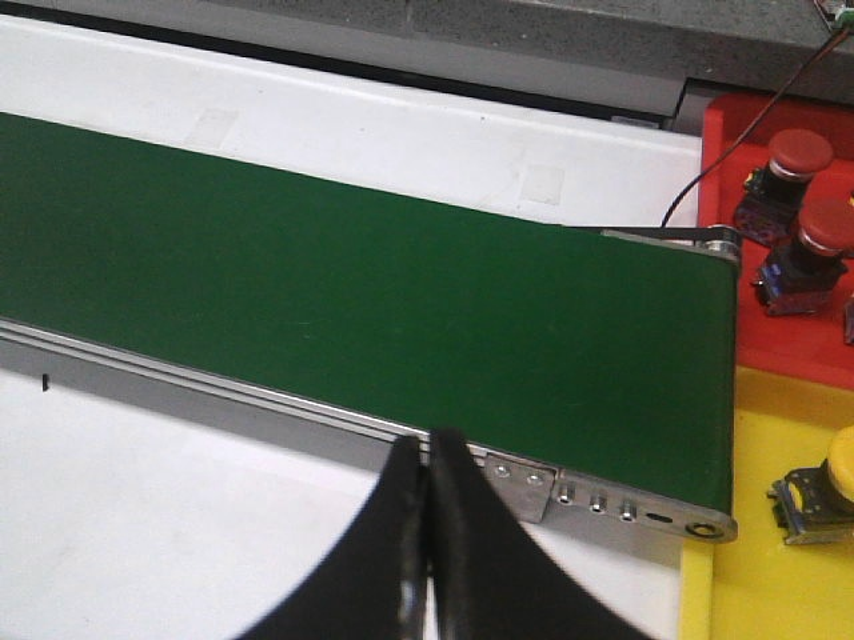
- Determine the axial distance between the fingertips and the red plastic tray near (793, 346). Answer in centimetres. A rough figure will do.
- about 28 centimetres
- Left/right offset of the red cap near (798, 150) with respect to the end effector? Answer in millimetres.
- right 228 millimetres
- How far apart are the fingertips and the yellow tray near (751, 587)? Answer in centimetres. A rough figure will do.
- about 29 centimetres
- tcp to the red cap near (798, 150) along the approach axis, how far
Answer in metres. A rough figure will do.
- about 0.32 metres
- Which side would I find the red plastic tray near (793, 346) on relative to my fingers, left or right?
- right
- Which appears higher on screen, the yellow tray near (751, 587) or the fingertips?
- the fingertips
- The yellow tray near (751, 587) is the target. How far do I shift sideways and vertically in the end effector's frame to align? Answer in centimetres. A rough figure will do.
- right 16 centimetres, then down 18 centimetres
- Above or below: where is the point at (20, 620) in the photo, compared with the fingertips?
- below
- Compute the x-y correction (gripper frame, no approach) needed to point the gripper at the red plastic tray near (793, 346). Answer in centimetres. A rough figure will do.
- right 23 centimetres, then down 10 centimetres
